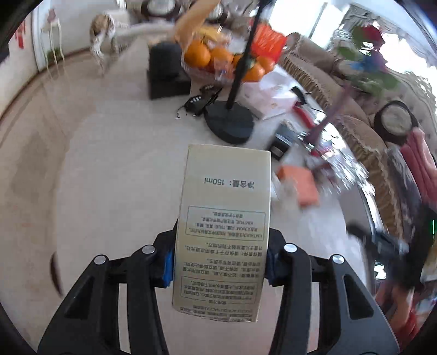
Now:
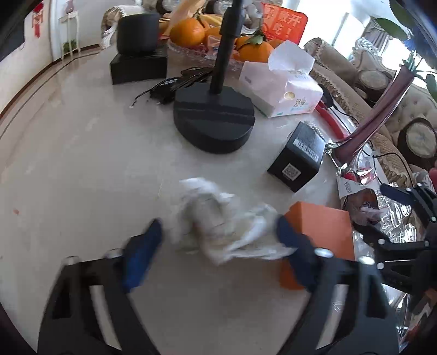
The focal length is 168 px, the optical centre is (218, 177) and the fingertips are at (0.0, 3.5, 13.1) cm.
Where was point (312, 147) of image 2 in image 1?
[287, 138]
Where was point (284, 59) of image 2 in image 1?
[270, 80]
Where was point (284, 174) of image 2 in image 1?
[273, 153]
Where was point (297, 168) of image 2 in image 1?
[280, 149]
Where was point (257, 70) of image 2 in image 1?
[252, 89]
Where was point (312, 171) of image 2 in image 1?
[288, 151]
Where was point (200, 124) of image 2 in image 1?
[227, 129]
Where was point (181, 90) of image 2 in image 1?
[209, 107]
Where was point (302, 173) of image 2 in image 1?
[283, 152]
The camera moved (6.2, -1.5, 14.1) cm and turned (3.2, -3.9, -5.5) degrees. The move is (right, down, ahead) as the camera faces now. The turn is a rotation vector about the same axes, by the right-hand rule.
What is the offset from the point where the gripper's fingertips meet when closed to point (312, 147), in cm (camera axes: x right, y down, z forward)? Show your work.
Same point in image 1: (287, 138)
Lens distortion: too large to triangulate
Estimated depth: about 14.6 cm
Right of the camera: about 9.4 cm
Down from the camera: about -3.0 cm
From the fingertips = (right, down, depth) - fingertips = (9.4, -3.0, 14.6) - (0.0, 3.5, 13.1) = (9.4, -6.5, 1.5) cm
Would the fingertips close on that exact spot? no
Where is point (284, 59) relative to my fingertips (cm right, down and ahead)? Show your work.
Same point in image 1: (270, 80)
Lens distortion: too large to triangulate
Estimated depth: about 19.0 cm
Right of the camera: about 9.9 cm
Down from the camera: about -17.7 cm
From the fingertips = (right, down, depth) - fingertips = (9.9, -17.7, 19.0) - (0.0, 3.5, 13.1) = (9.9, -21.2, 5.9) cm
Would the fingertips close on that exact spot? no
